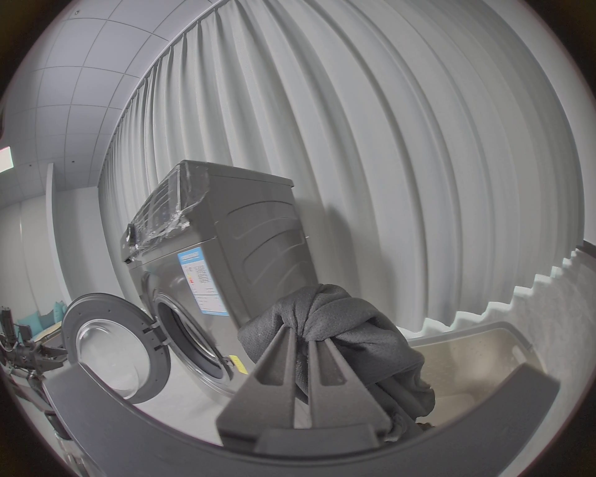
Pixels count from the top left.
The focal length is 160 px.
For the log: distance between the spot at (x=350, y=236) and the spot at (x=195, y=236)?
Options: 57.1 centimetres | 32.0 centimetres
57.1 centimetres
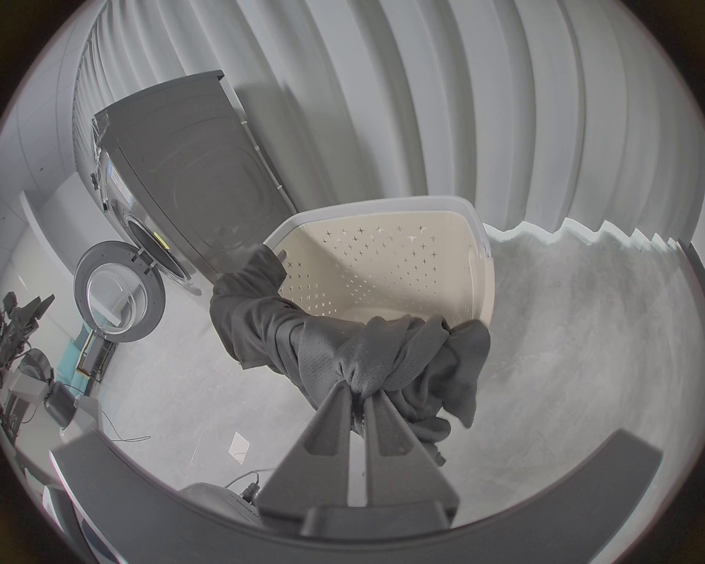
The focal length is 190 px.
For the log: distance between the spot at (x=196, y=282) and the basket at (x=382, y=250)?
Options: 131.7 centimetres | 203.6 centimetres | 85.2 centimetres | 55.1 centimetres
55.1 centimetres
